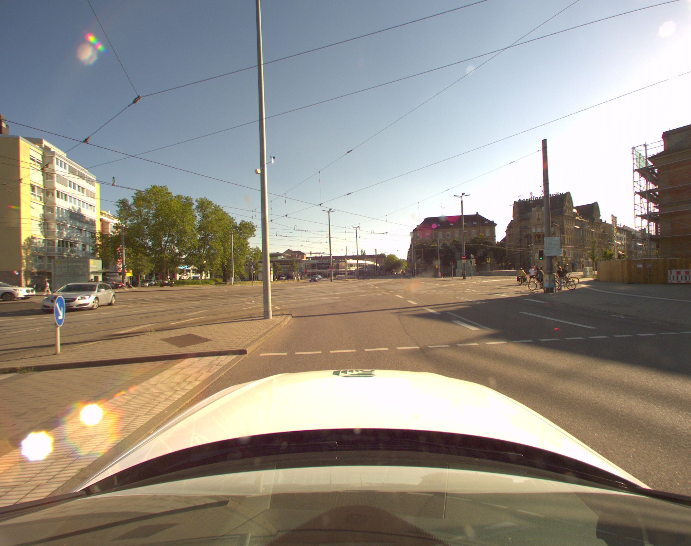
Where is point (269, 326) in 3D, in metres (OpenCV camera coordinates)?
(-2.25, 1.50, 7.16)

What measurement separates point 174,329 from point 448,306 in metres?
10.8

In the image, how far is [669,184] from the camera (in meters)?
22.3

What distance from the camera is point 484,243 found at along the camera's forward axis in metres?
73.6

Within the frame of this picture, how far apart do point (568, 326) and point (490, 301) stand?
20.0 feet

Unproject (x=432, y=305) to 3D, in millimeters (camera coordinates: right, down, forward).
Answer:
(4001, 1610, 12542)

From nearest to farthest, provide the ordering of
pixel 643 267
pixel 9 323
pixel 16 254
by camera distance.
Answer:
pixel 9 323, pixel 643 267, pixel 16 254

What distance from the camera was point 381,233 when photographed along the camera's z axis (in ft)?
85.9

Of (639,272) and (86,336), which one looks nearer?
(86,336)

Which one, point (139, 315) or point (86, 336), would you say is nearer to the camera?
point (86, 336)

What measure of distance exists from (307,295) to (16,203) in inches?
1987

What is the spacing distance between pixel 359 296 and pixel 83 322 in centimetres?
1286

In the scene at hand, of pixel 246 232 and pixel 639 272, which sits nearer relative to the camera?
pixel 639 272

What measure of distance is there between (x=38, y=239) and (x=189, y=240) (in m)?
20.3

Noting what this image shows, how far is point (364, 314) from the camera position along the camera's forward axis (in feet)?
33.0

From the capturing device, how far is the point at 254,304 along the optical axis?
14.3 meters

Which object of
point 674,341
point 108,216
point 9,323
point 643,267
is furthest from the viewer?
point 108,216

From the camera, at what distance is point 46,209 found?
139ft

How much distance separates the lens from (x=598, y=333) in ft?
21.8

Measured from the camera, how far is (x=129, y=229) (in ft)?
158

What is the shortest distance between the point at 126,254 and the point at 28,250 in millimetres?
11109

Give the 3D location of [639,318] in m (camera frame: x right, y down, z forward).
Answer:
(9.72, 1.55, 8.68)

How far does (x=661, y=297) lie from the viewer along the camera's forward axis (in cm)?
1247
